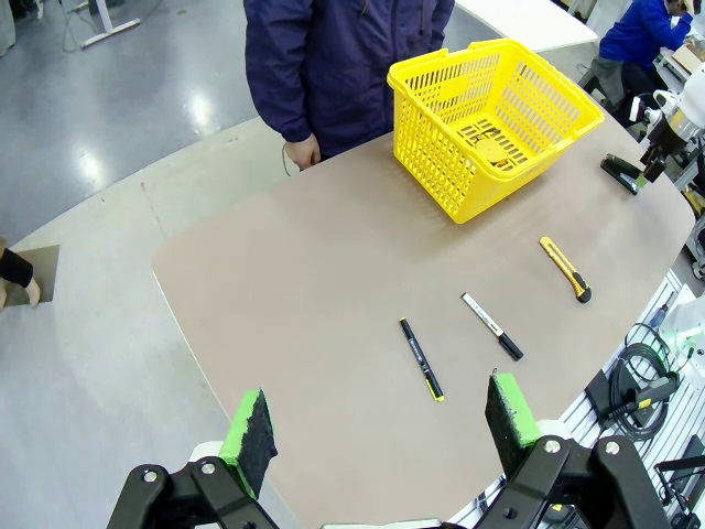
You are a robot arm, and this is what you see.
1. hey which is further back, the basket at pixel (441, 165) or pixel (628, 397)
Pixel (628, 397)
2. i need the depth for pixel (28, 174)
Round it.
About 1.66 m
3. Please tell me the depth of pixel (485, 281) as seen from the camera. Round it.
About 0.64 m
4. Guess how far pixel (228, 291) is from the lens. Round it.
About 0.58 m
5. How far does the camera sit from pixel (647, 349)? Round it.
About 0.76 m
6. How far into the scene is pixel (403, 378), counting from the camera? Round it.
About 0.55 m
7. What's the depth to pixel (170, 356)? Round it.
About 1.37 m
